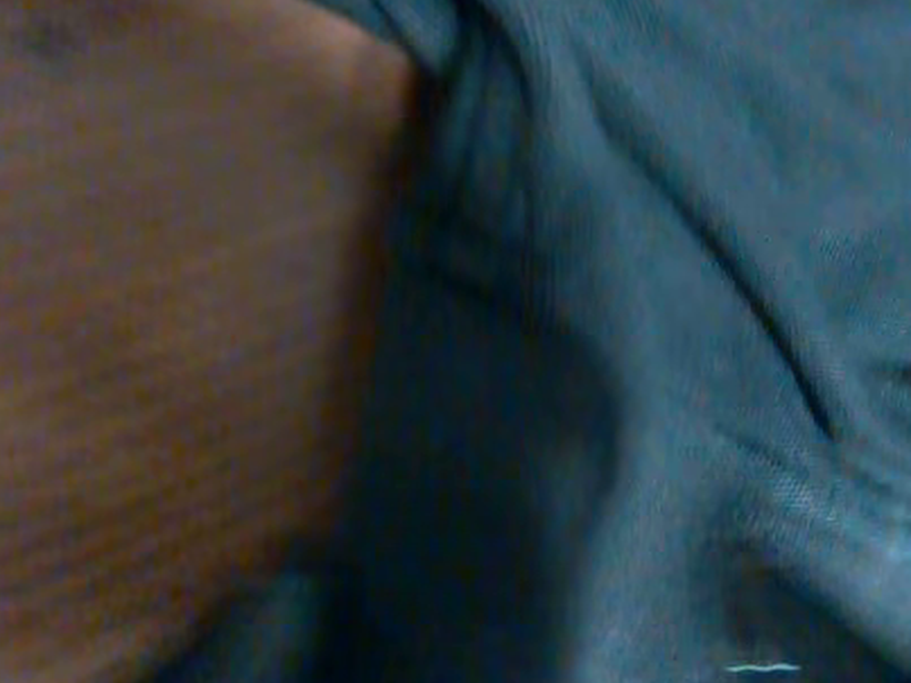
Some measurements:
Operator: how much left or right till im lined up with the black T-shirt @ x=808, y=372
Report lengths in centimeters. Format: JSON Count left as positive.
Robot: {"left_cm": -5.9}
